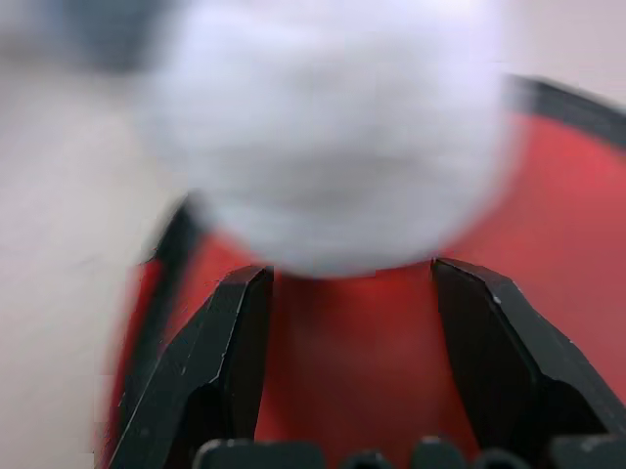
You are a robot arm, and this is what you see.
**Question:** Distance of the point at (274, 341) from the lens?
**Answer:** 94 millimetres.

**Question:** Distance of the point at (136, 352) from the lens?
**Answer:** 101 millimetres.

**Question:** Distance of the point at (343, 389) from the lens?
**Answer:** 90 millimetres.

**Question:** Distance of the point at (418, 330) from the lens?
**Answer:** 94 millimetres.

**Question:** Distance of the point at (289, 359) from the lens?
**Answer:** 93 millimetres.

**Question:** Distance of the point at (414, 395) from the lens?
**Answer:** 87 millimetres.

